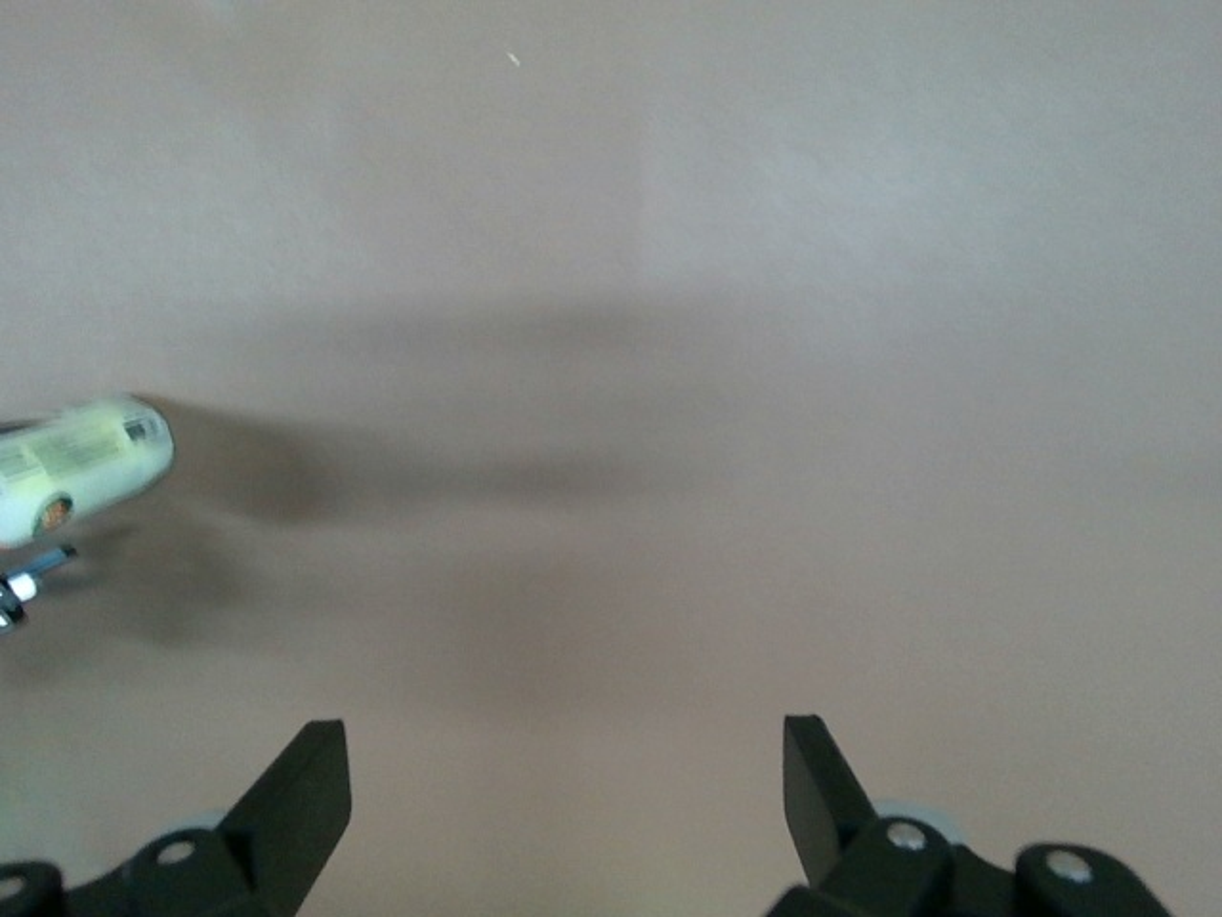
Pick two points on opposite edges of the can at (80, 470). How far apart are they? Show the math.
Actual size: about 7.3 cm
Edge pixels: (63, 410), (93, 513)
Size in the image = sqrt((93 - 63)^2 + (513 - 410)^2) = 107 px
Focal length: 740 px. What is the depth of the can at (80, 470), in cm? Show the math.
Distance from the camera = focal length * actual size / size in the image = 740 * 7.3 / 107 = 50.5 cm
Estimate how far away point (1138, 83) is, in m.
0.417
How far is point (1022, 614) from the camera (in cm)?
50.7
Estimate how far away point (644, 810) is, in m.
0.590
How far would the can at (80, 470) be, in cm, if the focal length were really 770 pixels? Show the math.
Distance from the camera = focal length * actual size / size in the image = 770 * 7.3 / 107 = 52.5 cm
